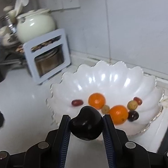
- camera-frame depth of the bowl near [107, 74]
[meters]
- About 0.437 meters
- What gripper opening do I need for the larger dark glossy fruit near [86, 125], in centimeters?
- About 2.8 centimeters
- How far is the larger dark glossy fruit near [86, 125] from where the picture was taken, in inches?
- About 4.2 inches
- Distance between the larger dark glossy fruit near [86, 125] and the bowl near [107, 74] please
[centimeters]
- About 34.2 centimeters
